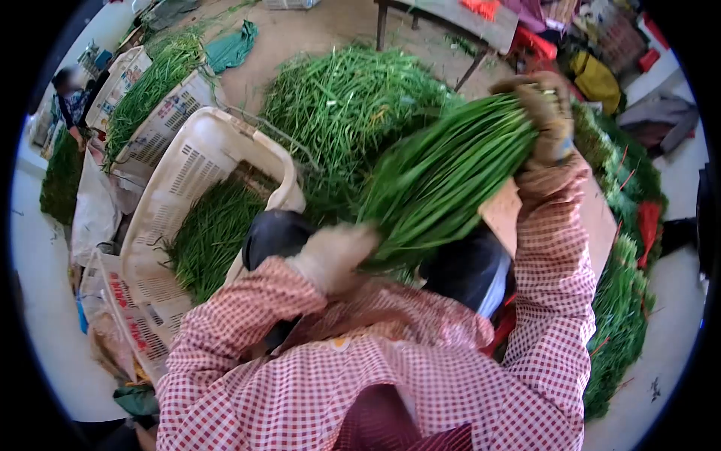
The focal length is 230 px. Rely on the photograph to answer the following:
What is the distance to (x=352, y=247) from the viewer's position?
1.038 ft

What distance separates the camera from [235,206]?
0.82 m

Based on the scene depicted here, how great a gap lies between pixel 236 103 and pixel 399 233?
3.594 ft

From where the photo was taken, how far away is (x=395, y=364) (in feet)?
0.77

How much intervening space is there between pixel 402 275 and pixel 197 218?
32.40 inches

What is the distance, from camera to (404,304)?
1.355ft

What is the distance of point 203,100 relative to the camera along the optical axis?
0.73 m

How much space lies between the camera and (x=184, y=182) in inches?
25.98

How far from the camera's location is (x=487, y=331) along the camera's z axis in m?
0.34

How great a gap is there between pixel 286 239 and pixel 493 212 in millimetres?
421

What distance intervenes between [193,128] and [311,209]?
1.726 ft

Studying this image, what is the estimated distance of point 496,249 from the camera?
1.267 feet

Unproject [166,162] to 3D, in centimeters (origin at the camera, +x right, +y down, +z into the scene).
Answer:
(-66.4, -19.4, 54.9)

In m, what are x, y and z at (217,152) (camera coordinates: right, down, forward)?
(-0.571, -0.266, 0.744)

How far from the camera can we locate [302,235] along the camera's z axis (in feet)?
1.33

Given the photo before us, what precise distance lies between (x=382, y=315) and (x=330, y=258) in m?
0.14

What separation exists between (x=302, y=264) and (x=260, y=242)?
123 millimetres

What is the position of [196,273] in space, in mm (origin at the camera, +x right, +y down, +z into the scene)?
(-640, 203, 698)
